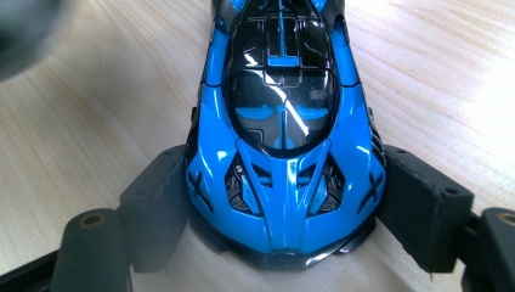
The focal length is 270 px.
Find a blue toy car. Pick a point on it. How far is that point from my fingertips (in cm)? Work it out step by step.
Where the fingertips would meet: pixel (277, 161), depth ≈ 11.2 cm
Blue toy car: pixel (287, 175), depth ≈ 7.0 cm
Ahead = object depth - fingertip depth = 7.0 - 11.2 = -4.2 cm
Right of the fingertips ≈ -0.1 cm
Down from the fingertips ≈ 0.1 cm
Distance = √(ahead² + right² + down²) = √((-4.2)² + (-0.1)² + 0.1²) = 4.2 cm
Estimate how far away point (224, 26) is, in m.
0.082
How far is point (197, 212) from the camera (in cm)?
7.8
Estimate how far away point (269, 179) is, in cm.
7.0
